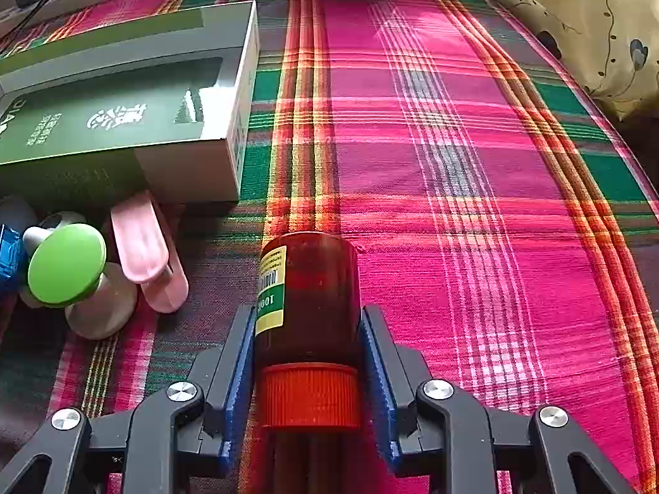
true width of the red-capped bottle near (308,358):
2.7 centimetres.
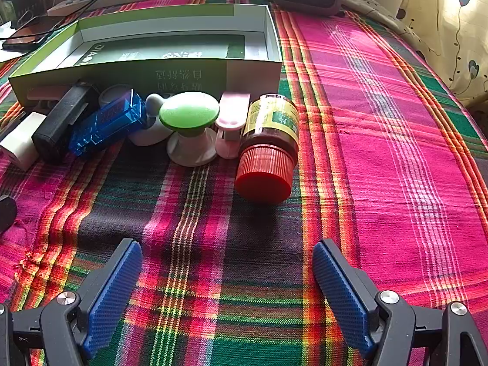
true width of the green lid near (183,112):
3.2 centimetres.
